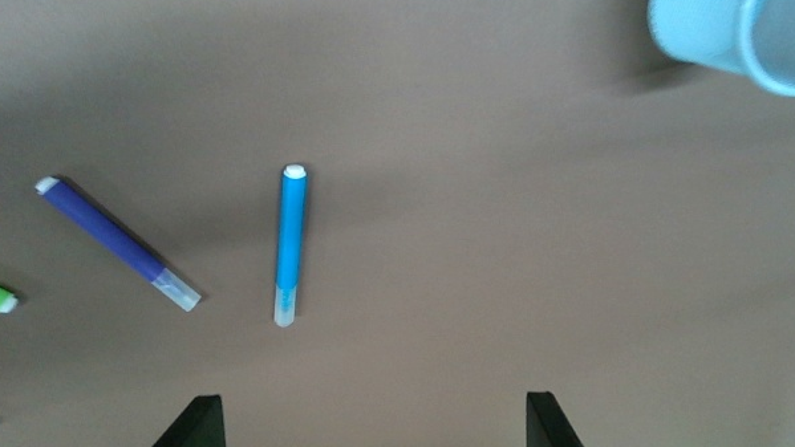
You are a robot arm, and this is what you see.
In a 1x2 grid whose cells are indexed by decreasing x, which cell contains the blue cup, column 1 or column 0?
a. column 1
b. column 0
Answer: b
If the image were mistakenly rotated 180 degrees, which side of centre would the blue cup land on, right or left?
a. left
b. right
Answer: a
